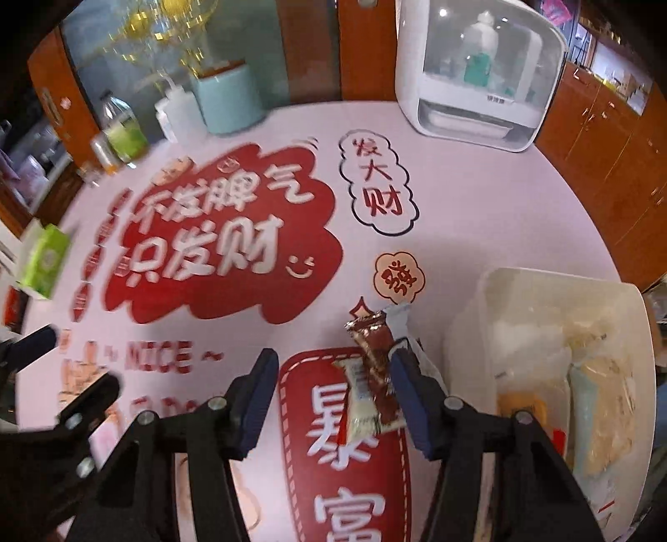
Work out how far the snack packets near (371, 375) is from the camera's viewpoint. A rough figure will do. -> 17 centimeters
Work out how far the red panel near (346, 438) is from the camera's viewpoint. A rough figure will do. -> 16 centimeters
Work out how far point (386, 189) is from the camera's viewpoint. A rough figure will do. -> 29 centimeters
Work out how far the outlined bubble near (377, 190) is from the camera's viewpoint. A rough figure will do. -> 29 centimeters
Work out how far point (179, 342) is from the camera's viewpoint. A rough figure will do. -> 21 centimeters
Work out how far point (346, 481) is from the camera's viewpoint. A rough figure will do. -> 16 centimeters
